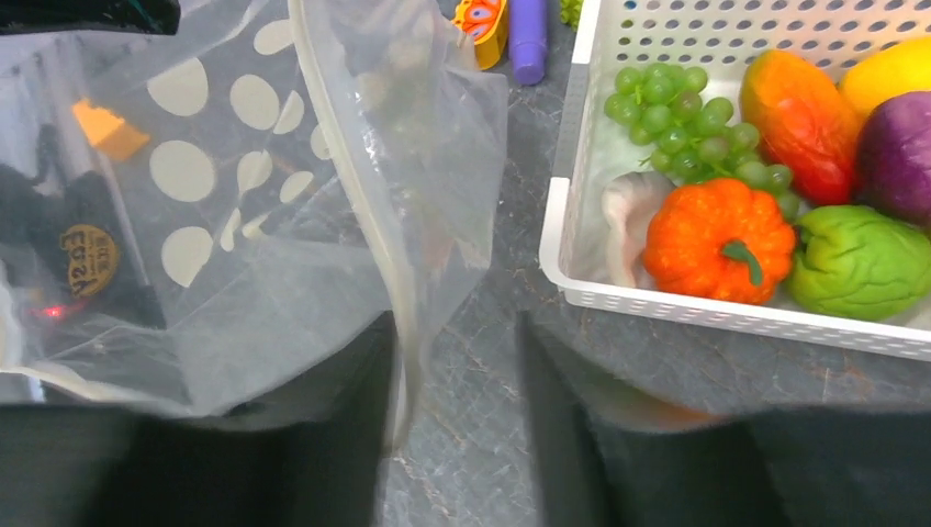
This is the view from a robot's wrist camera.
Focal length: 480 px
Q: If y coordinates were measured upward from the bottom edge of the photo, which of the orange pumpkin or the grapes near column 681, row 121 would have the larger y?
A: the grapes
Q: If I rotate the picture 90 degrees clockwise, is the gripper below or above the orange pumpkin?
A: above
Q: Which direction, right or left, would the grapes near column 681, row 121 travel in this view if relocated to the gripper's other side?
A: left
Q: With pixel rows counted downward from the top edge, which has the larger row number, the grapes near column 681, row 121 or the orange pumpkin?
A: the orange pumpkin
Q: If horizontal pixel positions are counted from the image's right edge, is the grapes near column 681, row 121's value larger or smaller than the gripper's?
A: smaller
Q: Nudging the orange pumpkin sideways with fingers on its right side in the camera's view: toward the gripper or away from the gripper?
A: toward the gripper
